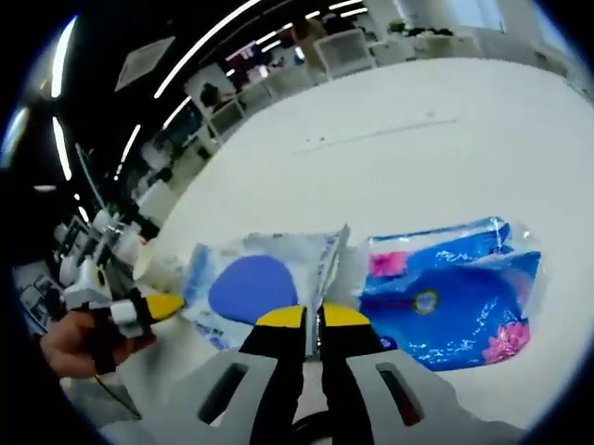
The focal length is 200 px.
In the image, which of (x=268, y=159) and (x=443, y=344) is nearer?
(x=443, y=344)

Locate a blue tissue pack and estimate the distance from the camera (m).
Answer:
(455, 287), 0.093 m

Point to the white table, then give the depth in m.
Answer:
[418, 139], 0.222 m

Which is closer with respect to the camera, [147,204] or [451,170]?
[451,170]

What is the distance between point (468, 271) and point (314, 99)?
0.64 meters

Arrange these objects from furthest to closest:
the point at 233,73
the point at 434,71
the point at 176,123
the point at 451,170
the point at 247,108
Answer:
the point at 176,123 > the point at 233,73 > the point at 247,108 > the point at 434,71 > the point at 451,170

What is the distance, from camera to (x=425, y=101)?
27.8 centimetres

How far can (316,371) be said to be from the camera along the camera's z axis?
0.371 feet

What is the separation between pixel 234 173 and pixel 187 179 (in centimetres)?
393.5

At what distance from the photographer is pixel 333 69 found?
1.38m

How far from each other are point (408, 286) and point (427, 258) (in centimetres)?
2.4

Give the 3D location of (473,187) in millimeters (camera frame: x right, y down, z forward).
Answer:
(166, -30, 141)

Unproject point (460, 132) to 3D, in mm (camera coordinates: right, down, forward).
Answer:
(214, -119, 192)

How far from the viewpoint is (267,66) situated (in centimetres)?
258.9

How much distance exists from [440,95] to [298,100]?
21.10 inches

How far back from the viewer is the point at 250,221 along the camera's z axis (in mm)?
274

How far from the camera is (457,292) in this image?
0.09 m

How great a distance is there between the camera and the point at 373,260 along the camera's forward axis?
153mm

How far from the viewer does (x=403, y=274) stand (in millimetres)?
106
